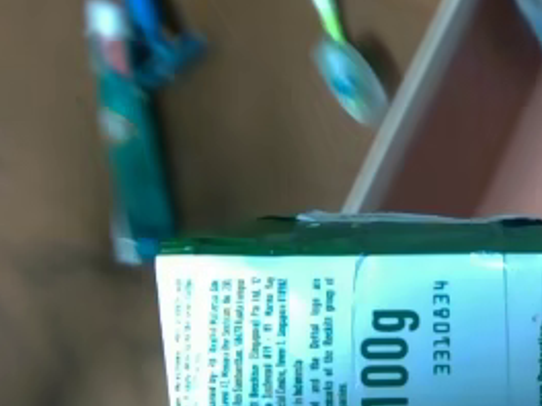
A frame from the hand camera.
- Quick one: how much further out is pixel (37, 214) than pixel (249, 386)?
(1) 6.9 inches (2) 13.5 inches
- (2)
- Depth estimate for pixel (83, 238), please.
(1) 32.0 inches (2) 66.9 inches (3) 7.3 inches (4) 15.3 inches
- (4)
- Checking: how far is pixel (134, 318) from my camera right now?
(1) 25.8 inches (2) 14.0 inches
- (2)
- Checking: how far is pixel (165, 300) from pixel (374, 185)?
(1) 10.1 inches (2) 5.0 inches (3) 2.4 inches (4) 1.2 inches
- (2)
- Is the distance from the camera to pixel (374, 185) smaller than the distance from the camera to pixel (99, 60)?
(1) Yes (2) No
- (1)
